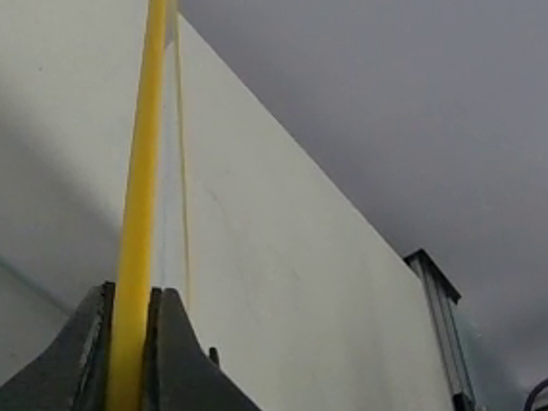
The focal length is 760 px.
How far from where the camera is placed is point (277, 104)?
33.74 inches

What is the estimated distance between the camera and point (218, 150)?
0.639 metres

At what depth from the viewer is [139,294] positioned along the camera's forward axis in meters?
0.125

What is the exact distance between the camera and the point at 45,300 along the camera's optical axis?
36.2cm

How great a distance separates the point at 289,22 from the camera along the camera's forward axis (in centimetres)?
80.0

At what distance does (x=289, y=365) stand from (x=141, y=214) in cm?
41.9

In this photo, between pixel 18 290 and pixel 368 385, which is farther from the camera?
pixel 368 385

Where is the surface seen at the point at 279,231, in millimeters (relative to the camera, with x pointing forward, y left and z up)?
(657, -3, -22)

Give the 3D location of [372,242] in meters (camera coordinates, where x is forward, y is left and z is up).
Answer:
(0.865, -0.106, -0.042)

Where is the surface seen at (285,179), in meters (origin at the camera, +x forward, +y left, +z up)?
(0.741, -0.009, 0.025)

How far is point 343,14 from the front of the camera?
79.6 cm

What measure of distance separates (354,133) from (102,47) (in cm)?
39.1

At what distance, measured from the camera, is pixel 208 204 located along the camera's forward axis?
1.864 feet

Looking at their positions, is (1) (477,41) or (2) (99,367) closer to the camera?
(2) (99,367)

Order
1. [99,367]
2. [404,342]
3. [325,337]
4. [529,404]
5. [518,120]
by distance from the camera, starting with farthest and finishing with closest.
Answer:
[529,404], [518,120], [404,342], [325,337], [99,367]

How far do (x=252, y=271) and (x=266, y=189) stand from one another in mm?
128

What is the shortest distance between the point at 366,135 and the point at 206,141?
0.298m

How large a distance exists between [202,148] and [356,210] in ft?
1.029

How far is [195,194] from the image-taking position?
559mm

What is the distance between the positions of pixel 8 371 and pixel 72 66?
25.3cm

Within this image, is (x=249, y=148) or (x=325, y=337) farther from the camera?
(x=249, y=148)

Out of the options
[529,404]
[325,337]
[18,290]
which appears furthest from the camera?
[529,404]

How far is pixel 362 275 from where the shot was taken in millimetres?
778
